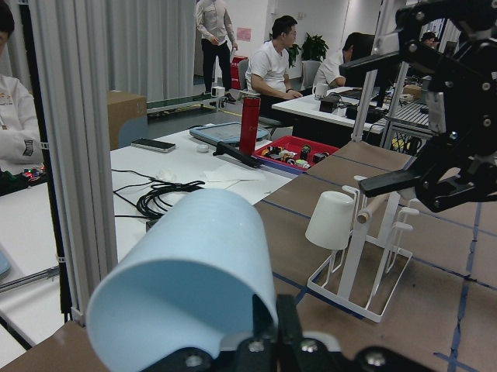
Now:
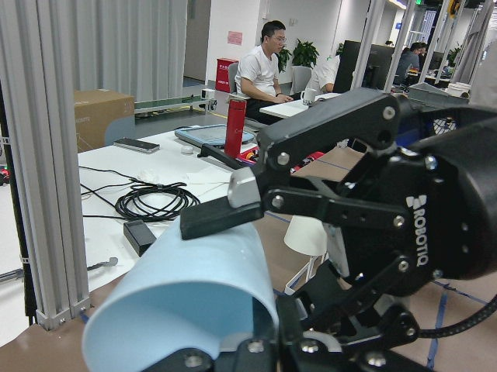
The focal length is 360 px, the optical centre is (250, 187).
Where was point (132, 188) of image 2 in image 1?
[152, 188]
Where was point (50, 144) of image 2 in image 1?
[85, 144]
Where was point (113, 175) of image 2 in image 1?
[132, 175]
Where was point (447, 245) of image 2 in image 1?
moved
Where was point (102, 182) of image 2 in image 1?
[122, 182]
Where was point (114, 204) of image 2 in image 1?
[135, 204]
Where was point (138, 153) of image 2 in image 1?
[155, 153]
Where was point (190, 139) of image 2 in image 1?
[205, 137]
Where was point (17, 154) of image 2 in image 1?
[55, 154]
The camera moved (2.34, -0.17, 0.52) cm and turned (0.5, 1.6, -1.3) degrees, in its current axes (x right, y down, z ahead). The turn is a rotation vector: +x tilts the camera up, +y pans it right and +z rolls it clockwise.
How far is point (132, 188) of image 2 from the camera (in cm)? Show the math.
Match in image 1: (152, 188)
Lens distortion: small
With the camera's turn undone = (152, 188) rotated by (-0.5, -1.6, 1.3) degrees = (141, 189)
Shift in x = 141 − 132 = 9 px, too small to triangulate
Depth ≈ 104.7 cm
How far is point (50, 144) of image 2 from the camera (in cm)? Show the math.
Match in image 1: (85, 144)
Lens distortion: small
With the camera's turn undone = (85, 144) rotated by (-0.5, -1.6, 1.3) degrees = (74, 143)
Shift in x = 74 − 50 = 24 px
Pixels from centre = 74 − 250 = -176 px
Depth = (focal length × move right − pixels from centre × move ahead) ÷ shift = (360 × 2.34 − (-176) × 0.52) ÷ 24 = (842.4 − (-91.52)) ÷ 24 = 933.92 ÷ 24 = 38.9 cm
